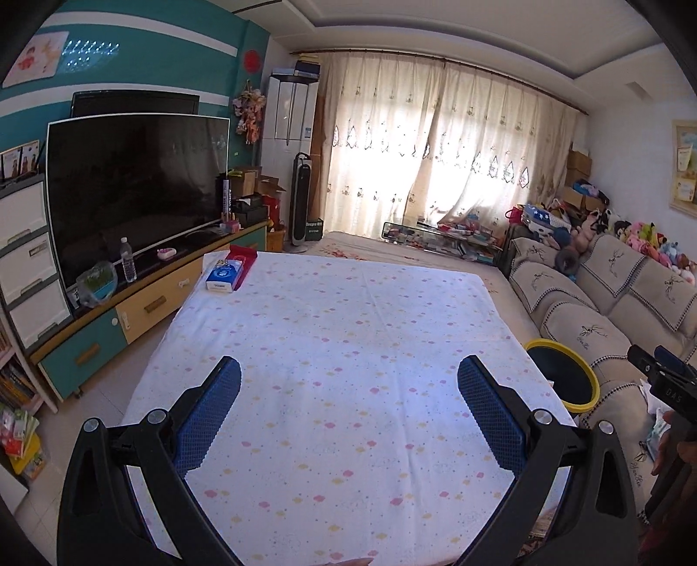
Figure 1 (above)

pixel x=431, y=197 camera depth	9.0 feet
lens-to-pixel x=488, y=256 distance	7.9 feet
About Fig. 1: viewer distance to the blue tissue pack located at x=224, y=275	1.5 feet
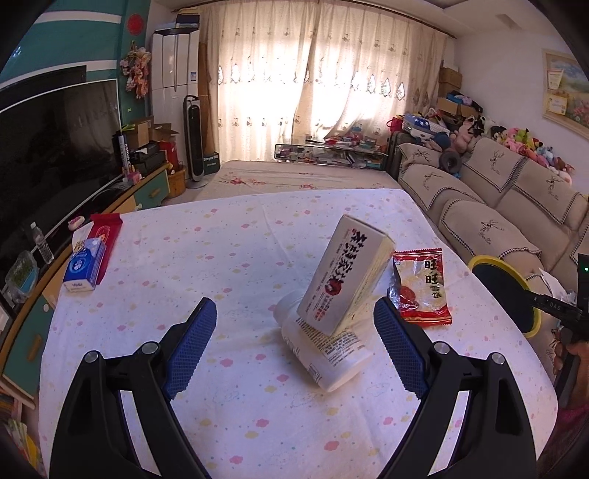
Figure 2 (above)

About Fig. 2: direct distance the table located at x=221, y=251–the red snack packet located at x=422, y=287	0.8 feet
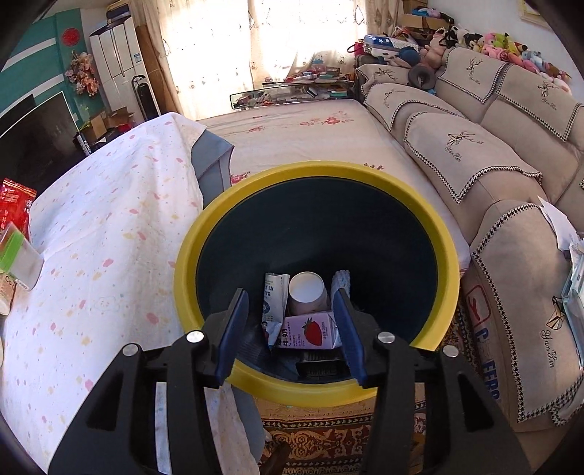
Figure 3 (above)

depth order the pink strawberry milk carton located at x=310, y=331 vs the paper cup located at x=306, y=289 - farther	the paper cup
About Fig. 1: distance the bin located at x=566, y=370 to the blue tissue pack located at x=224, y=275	2.7 feet
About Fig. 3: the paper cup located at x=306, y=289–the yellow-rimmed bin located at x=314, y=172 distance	0.5 feet
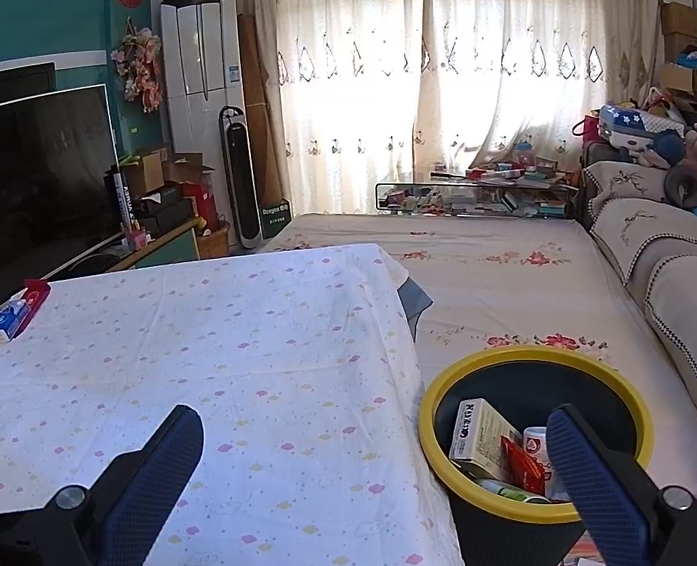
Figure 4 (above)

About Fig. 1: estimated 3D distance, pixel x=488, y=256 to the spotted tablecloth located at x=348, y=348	8.3 feet
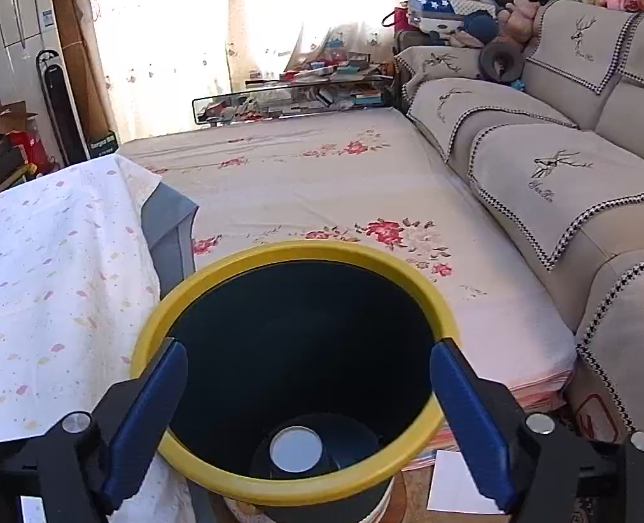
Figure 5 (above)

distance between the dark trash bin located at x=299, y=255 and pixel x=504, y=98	4.8 feet
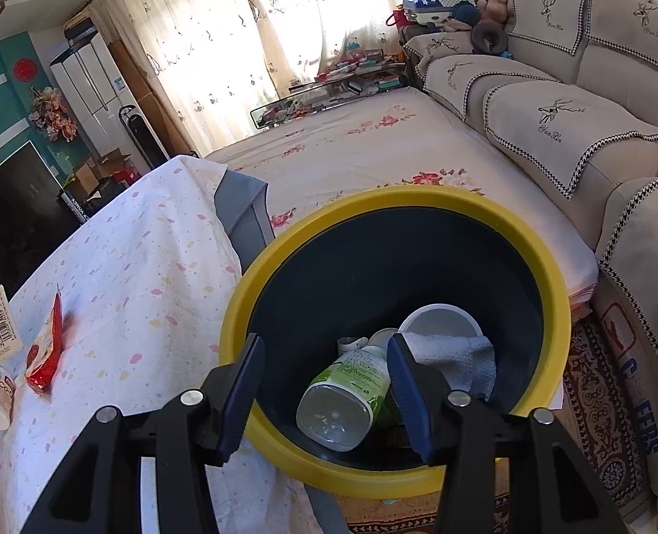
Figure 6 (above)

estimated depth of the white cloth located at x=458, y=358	0.8 feet
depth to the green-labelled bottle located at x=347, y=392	0.6 feet
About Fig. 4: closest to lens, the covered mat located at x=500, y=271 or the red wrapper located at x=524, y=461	the red wrapper
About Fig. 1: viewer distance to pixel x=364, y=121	8.3 feet
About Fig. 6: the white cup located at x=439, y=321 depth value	0.9 feet
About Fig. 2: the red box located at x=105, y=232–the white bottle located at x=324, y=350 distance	1.1 feet
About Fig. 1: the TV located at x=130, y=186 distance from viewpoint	3.5 feet
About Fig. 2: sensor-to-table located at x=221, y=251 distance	0.9 feet
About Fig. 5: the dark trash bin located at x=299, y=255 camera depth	1.2 feet
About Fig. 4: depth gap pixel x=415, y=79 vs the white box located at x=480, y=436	7.1 feet
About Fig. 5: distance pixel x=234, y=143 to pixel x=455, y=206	4.1 feet
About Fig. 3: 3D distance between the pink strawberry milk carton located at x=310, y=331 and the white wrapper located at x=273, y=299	0.2 feet
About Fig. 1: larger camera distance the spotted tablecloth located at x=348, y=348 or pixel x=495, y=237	pixel x=495, y=237
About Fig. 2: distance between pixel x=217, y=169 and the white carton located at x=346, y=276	8.5 feet
